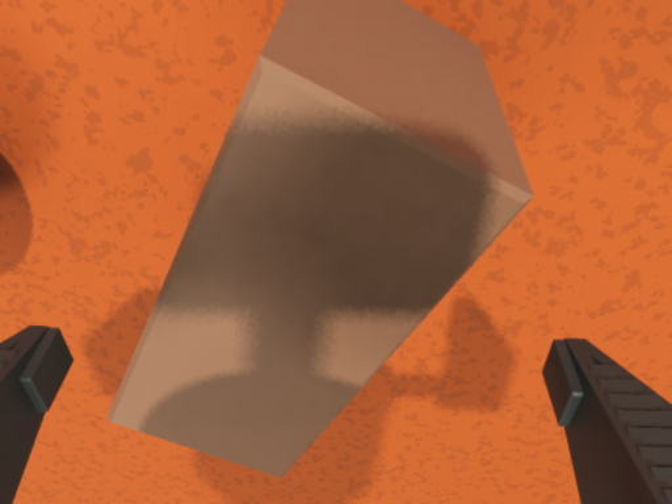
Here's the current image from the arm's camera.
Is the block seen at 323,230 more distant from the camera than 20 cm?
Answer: No
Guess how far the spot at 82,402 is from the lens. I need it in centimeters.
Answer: 27.3 cm.
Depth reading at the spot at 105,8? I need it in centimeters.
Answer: Maybe 15.5 cm.
